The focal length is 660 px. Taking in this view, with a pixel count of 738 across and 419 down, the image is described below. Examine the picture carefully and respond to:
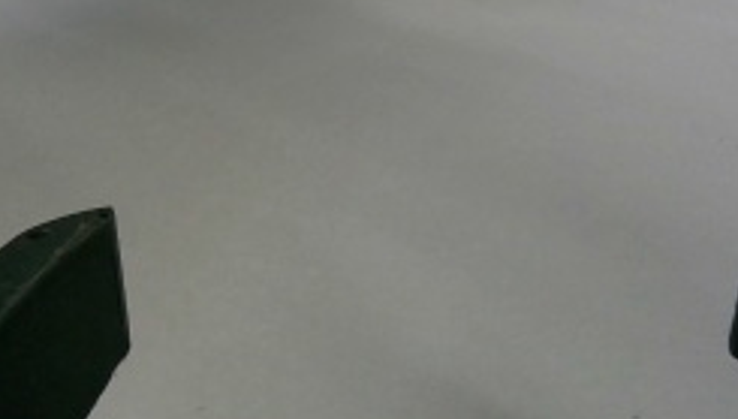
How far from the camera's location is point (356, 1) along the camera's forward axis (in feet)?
0.84

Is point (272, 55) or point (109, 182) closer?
point (109, 182)

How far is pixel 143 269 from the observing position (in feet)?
0.59

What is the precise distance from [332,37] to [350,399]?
0.465 feet

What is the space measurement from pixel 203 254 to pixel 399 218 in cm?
5.5

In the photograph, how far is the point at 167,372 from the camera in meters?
0.16

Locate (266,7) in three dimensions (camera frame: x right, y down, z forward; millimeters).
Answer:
(-41, -81, 261)

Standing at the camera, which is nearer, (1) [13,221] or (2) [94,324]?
(2) [94,324]

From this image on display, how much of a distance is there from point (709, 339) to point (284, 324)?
0.10m

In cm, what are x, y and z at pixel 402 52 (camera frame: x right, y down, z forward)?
(1.2, -5.6, 23.3)

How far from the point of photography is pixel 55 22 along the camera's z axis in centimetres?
27.0

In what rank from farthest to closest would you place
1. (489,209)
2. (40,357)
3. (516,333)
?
1. (489,209)
2. (516,333)
3. (40,357)

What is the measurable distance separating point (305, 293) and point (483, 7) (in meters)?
0.14

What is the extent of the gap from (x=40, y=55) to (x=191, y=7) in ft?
0.20

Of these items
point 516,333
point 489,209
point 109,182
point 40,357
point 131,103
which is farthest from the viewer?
point 131,103

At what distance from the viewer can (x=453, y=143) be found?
201mm

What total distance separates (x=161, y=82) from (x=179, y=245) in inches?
3.08

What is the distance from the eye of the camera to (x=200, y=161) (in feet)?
0.68

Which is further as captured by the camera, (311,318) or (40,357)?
(311,318)

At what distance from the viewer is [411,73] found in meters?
0.22

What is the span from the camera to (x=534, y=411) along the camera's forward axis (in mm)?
145

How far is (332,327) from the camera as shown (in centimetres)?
16.4

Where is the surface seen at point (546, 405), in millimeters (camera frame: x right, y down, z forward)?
(39, 43, 146)
